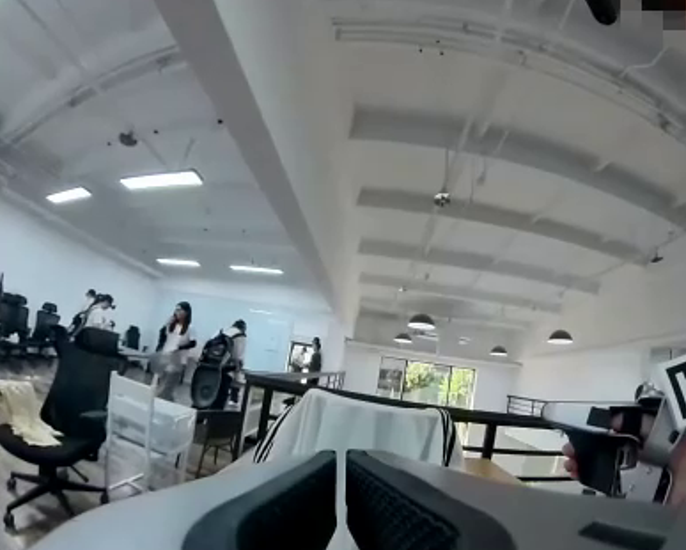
Tell me if the point at (x=220, y=277) is beyond 400 cm from the camera. (yes/no)
yes

Tell me if the point at (x=178, y=137) is beyond 700 cm from the camera. (yes/no)
no

Tell me if the point at (x=390, y=94) is beyond 500 cm from the camera. (yes/no)
no

Tell me if the point at (x=435, y=181) is beyond 520 cm from the camera. (yes/no)
no

Tell me if the point at (x=405, y=187) is beyond 870 cm from the camera. (yes/no)
no

Tell me if the point at (x=171, y=426) is beyond 80 cm from the camera. (yes/no)
yes

